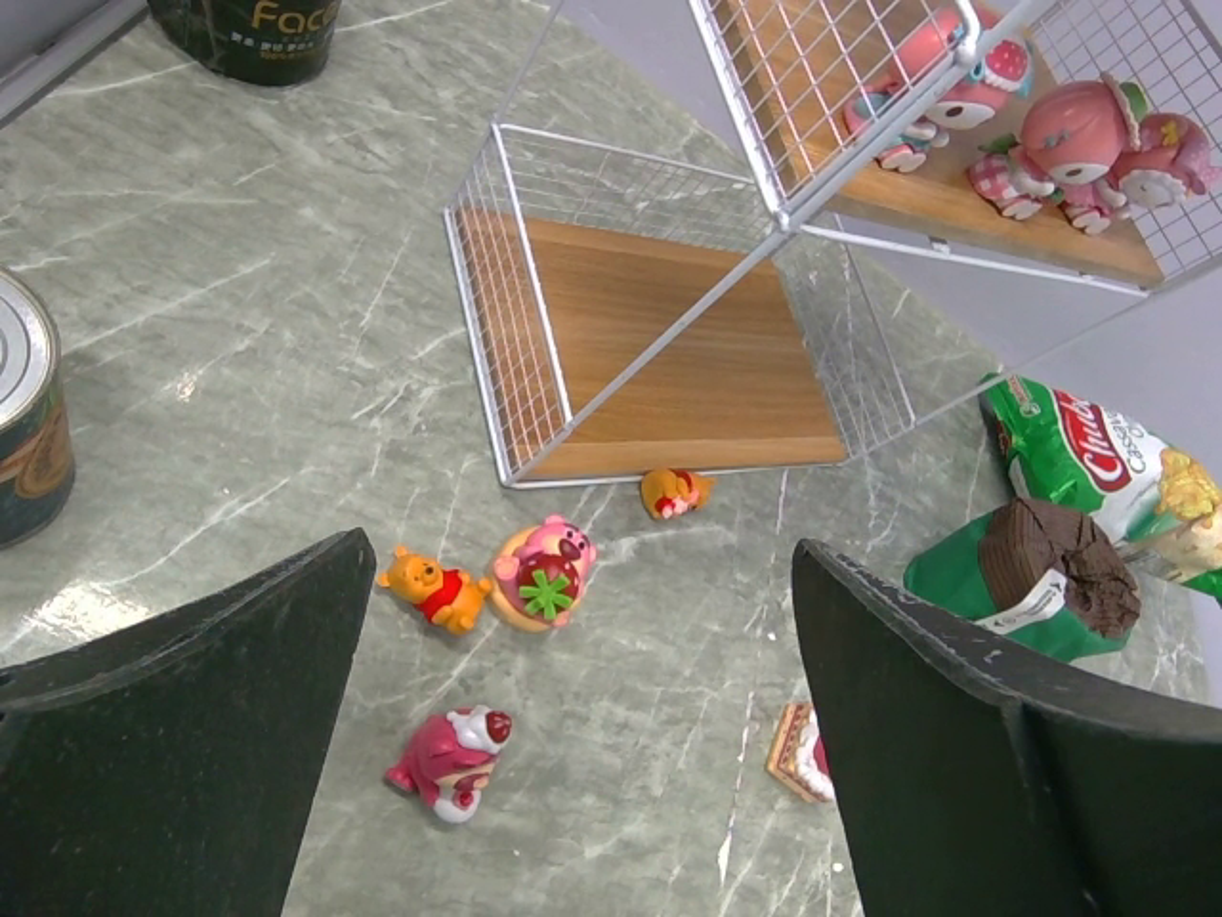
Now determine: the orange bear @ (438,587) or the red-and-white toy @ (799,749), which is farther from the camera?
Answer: the red-and-white toy
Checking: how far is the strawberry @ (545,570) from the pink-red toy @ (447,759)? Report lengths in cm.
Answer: around 9.9 cm
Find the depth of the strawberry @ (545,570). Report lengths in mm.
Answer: around 373 mm
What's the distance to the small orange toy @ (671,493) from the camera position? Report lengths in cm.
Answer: around 46.7 cm
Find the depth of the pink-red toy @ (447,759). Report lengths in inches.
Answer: around 12.4 in
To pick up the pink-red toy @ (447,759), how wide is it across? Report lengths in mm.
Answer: around 38 mm
